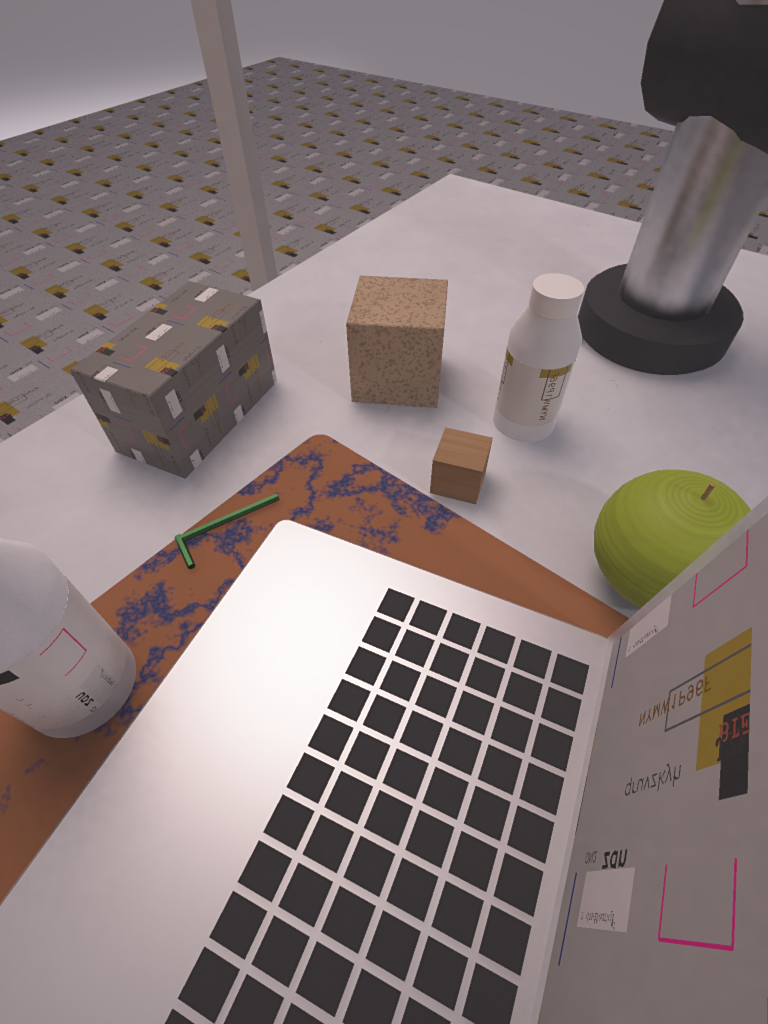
Query: Along the viewing direction, how far away is the cube at (460, 465)?
Result: The camera is 332 millimeters from the cube at (460, 465).
Query: The point at (57, 616) — depth?
Result: 215 millimeters, roughly.
Query: Let me know the depth of the point at (181, 873).
Result: Close to 217 millimeters.
